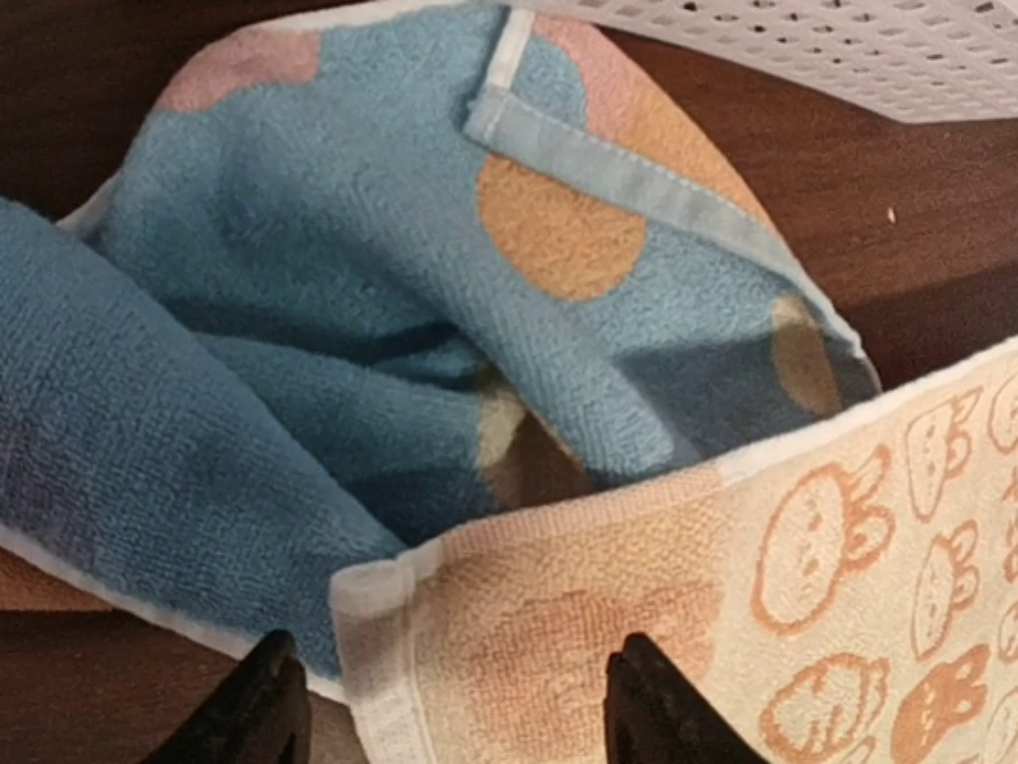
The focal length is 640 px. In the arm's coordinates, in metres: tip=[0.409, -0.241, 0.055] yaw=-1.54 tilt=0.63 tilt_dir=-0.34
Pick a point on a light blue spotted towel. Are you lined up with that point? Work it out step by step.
Light blue spotted towel: at (415, 272)
Going straight down, the gripper lands at: (433, 636)
Error right in the picture ≈ -0.004 m
Error up in the picture ≈ 0.067 m
Picture right, in the arm's axes = (cos(yaw), sin(yaw)) = (cos(-1.54), sin(-1.54)) = (0.031, -1.000)
Picture up, in the arm's axes = (-sin(yaw), cos(yaw)) = (1.000, 0.031)
Move = error right * picture right + error up * picture up = -0.004 * (0.031, -1.000) + 0.067 * (1.000, 0.031) = (0.067, 0.006) m
Target = tip + move = (0.409, -0.241) + (0.067, 0.006) = (0.476, -0.235) m
Length of the move = sqrt(0.067^2 + 0.006^2) = 0.067 m
Lined up (within 0.02 m)? 0.067 >= 0.02, so no
